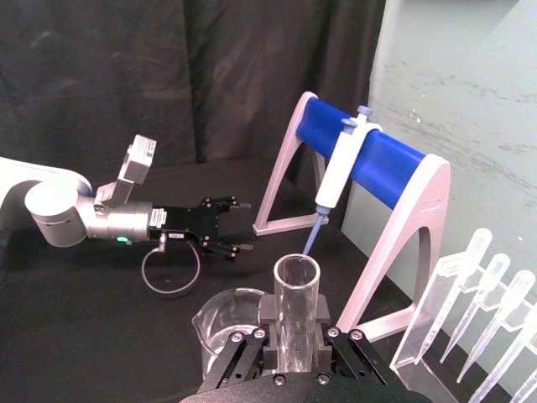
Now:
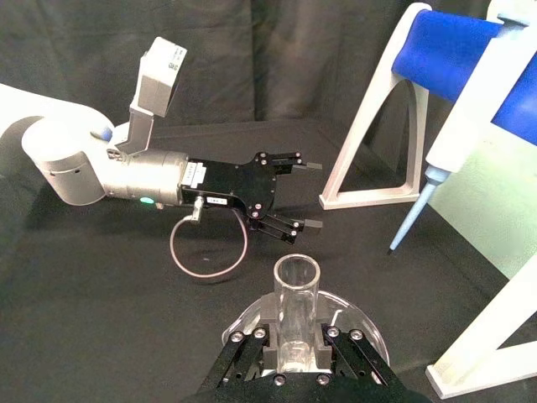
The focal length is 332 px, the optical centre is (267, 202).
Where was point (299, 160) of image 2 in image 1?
[234, 202]
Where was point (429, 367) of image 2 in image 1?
hidden
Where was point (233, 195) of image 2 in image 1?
[188, 230]
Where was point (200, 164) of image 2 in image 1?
[162, 209]
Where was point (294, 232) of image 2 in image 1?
[233, 254]
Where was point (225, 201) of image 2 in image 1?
[182, 236]
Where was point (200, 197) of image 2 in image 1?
[163, 234]
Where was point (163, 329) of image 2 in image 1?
[140, 335]
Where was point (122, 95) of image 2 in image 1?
[75, 146]
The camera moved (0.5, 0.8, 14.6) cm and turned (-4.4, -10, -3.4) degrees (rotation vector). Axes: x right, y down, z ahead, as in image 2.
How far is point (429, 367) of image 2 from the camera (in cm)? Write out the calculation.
Match in image 1: hidden, so can't triangulate
Depth by eye ≈ 30.3 cm
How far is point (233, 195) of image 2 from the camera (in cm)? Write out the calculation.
Match in image 1: (188, 230)
Lens distortion: small
With the camera's turn undone = (188, 230) rotated by (4.4, 10, 3.4) degrees = (247, 201)
Shift in x = 247 − 233 = 14 px
Pixels from centre = 247 − 267 = -20 px
Depth = (focal length × move right − pixels from centre × move ahead) / shift = (332 × 0.5 − (-20) × 14.6) / 14 = (166 − (-292)) / 14 = 458 / 14 = 32.7 cm
